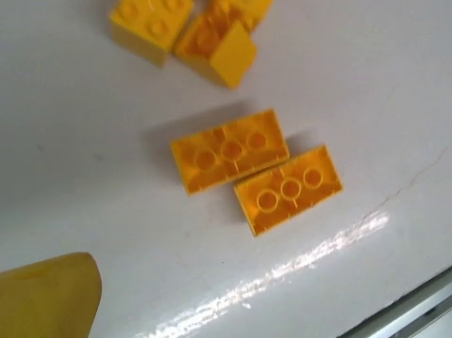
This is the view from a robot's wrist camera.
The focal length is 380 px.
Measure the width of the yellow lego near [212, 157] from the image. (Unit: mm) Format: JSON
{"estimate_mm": 31}

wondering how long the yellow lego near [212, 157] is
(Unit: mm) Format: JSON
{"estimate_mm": 63}

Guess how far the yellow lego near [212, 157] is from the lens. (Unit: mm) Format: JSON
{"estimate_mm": 211}

